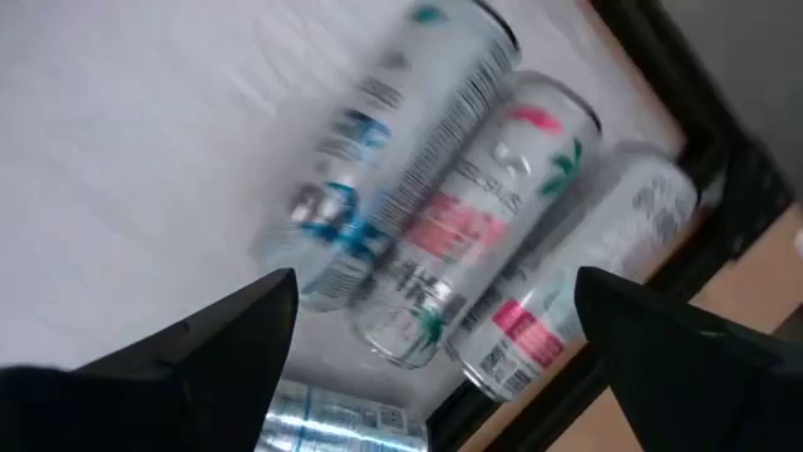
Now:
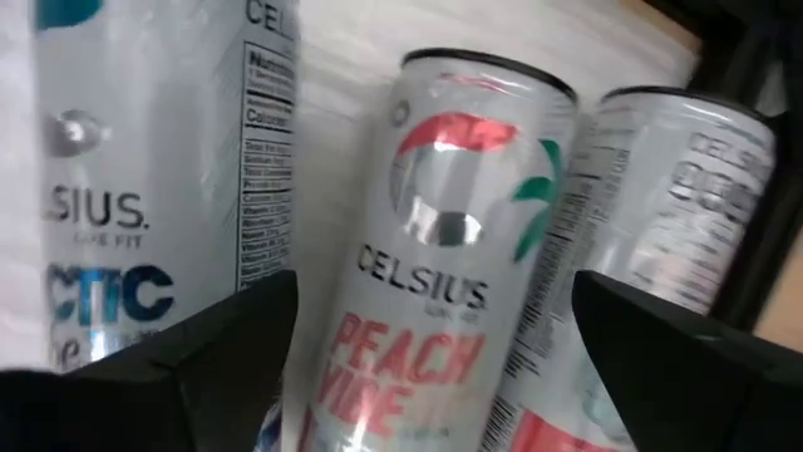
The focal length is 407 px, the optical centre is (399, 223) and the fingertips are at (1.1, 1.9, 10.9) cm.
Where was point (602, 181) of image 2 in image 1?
[600, 190]
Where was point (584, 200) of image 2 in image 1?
[586, 195]
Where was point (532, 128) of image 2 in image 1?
[574, 132]
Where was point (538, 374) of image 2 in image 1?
[524, 280]
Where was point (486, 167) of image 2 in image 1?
[543, 141]
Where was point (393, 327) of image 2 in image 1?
[464, 202]
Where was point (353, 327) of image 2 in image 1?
[440, 196]
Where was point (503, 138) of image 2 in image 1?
[558, 130]
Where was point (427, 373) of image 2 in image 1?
[473, 232]
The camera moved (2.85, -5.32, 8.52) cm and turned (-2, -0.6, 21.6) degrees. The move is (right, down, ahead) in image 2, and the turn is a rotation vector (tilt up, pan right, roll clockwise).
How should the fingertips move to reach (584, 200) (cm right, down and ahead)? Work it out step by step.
In image 1: (586, 195)
Lens distortion: small
Without the rotation = (586, 195) rotated by (2, 0.6, -21.6) degrees = (566, 112)
Parallax in y = 112 - 200 = -88 px
Pixels from centre = 112 - 223 = -111 px
Depth = (focal length * move down - pixels from centre * move ahead) / parallax = (407 * (-5.32) - (-111) * 8.52) / (-88) = (-2165.24 - (-945.72)) / (-88) = -1219.52 / (-88) = 13.9 cm
Right of the camera = (x - centre x) * depth / focal length = (584 - 399) * 13.9 / 407 = 6.3 cm
Down from the camera = (y - centre y) * depth / focal length = (200 - 223) * 13.9 / 407 = -0.8 cm
From the fingertips = (right, down, depth) - fingertips = (6.3, -0.8, 13.9) - (1.1, 1.9, 10.9) = (5.2, -2.7, 3.0) cm
Between the fingers? no
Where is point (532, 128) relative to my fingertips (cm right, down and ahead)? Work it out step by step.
In image 1: (574, 132)
Lens distortion: small
Without the rotation = (574, 132) rotated by (2, 0.6, -21.6) degrees = (532, 57)
Parallax in y = 57 - 128 = -71 px
Pixels from centre = 57 - 223 = -166 px
Depth = (focal length * move down - pixels from centre * move ahead) / parallax = (407 * (-5.32) - (-166) * 8.52) / (-71) = (-2165.24 - (-1414.32)) / (-71) = -750.92 / (-71) = 10.6 cm
Right of the camera = (x - centre x) * depth / focal length = (532 - 399) * 10.6 / 407 = 3.5 cm
Down from the camera = (y - centre y) * depth / focal length = (128 - 223) * 10.6 / 407 = -2.5 cm
From the fingertips = (right, down, depth) - fingertips = (3.5, -2.5, 10.6) - (1.1, 1.9, 10.9) = (2.4, -4.4, -0.3) cm
Between the fingers? no
